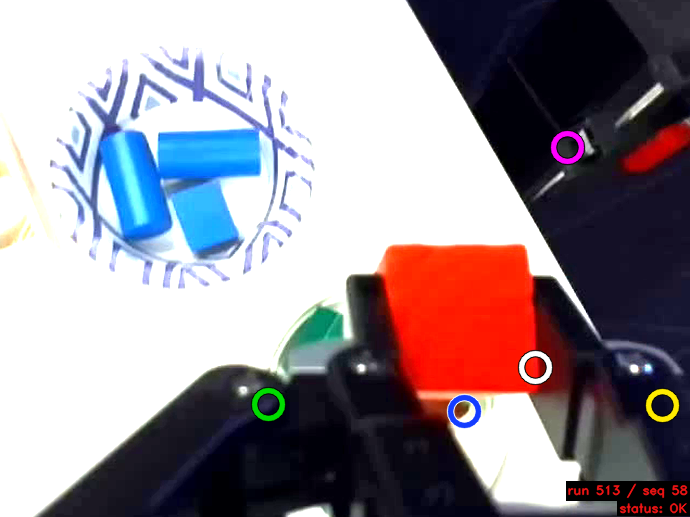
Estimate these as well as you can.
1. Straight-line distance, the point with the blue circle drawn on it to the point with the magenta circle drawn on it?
15.8 centimetres
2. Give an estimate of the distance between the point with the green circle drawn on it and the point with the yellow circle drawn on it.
5.5 centimetres
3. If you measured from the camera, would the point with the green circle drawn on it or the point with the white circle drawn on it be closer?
The point with the green circle drawn on it
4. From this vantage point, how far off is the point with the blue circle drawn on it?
45.5 centimetres
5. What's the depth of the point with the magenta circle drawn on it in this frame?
44.5 centimetres
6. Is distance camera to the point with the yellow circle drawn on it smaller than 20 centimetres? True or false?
True
